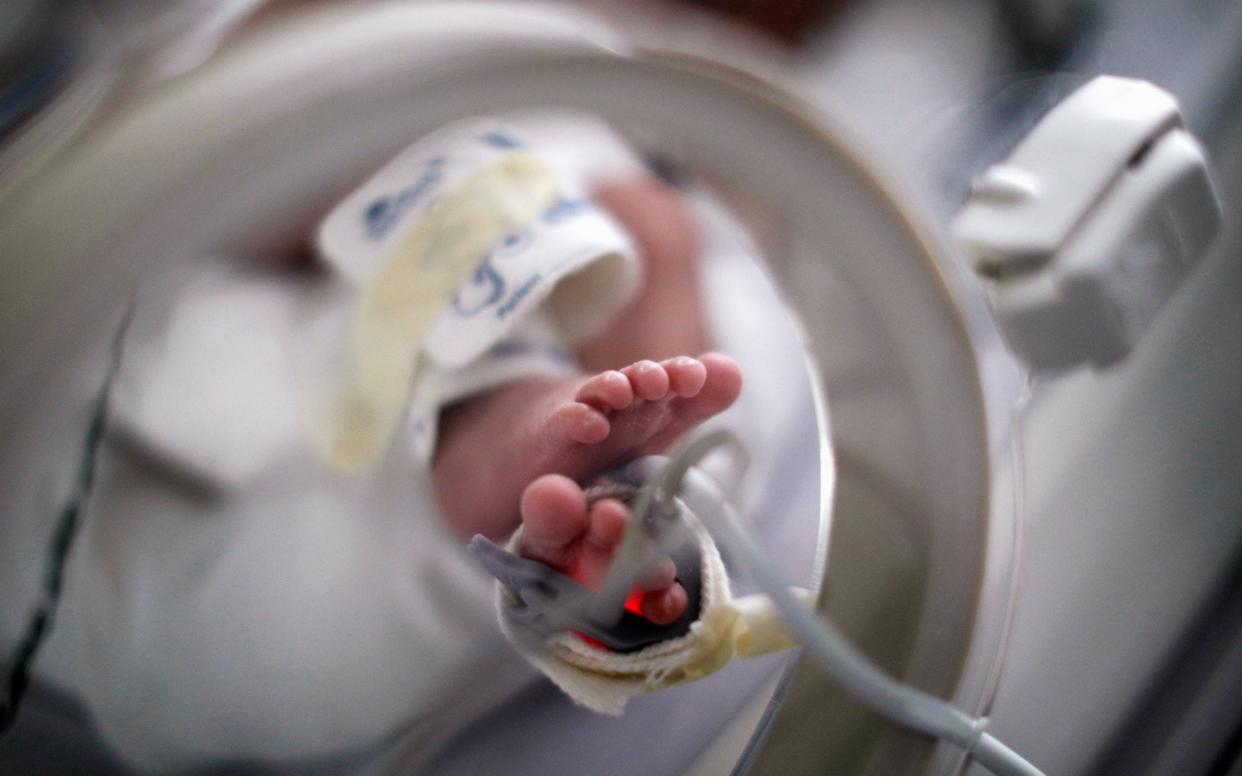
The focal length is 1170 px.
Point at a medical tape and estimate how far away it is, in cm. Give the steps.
Location: (429, 293)
Edge pixels: (329, 455), (518, 152)
Size in the image = √((518 − 329)² + (455 − 152)²) = 357 px
Real size ≈ 7.0 cm
Distance from the camera = focal length × real size / size in the image = 1170 × 7.0 / 357 = 22.9 cm
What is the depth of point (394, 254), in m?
0.227
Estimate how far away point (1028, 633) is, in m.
0.207
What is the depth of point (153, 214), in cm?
13.2
